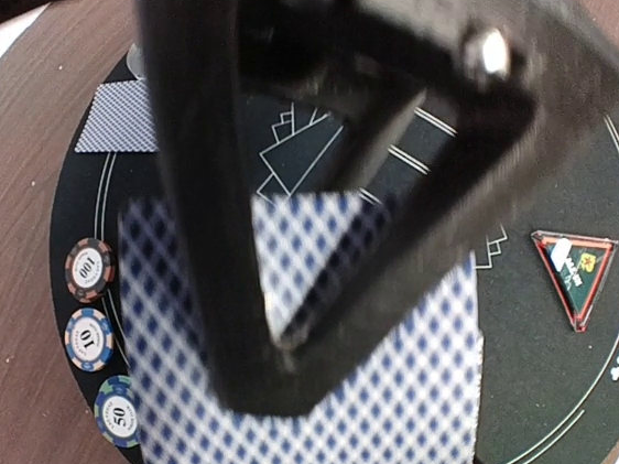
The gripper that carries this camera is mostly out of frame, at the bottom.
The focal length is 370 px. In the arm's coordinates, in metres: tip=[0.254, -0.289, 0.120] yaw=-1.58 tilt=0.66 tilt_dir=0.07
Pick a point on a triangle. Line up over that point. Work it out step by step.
Triangle: pixel (576, 259)
Going straight down, the gripper lands at: (321, 451)
Gap right in the image ≈ 0.157 m
Gap up in the image ≈ 0.075 m
Image right, in the arm's axes = (cos(yaw), sin(yaw)) = (cos(-1.58), sin(-1.58)) = (-0.009, -1.000)
Image up, in the arm's axes = (-sin(yaw), cos(yaw)) = (1.000, -0.009)
Move = gap right × image right + gap up × image up = 0.157 × (-0.009, -1.000) + 0.075 × (1.000, -0.009) = (0.074, -0.158) m
Target = tip + move = (0.254, -0.289) + (0.074, -0.158) = (0.328, -0.447) m
Distance to move = √(0.074² + (-0.158)²) = 0.174 m
Already lined up (within 0.02 m)? 0.174 ≥ 0.02, so no
